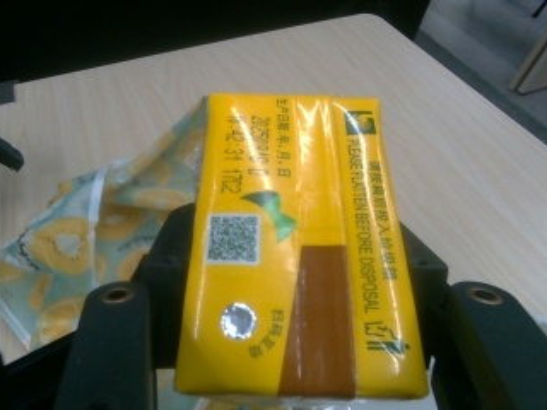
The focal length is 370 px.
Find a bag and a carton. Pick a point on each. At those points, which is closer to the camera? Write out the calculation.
Bag: pixel (67, 257), depth ≈ 24.7 cm
Carton: pixel (299, 257), depth ≈ 7.4 cm
Depths: 7.4 < 24.7
Closer to the camera: carton
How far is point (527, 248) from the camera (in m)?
0.336
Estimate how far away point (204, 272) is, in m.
0.072
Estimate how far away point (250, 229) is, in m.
0.076
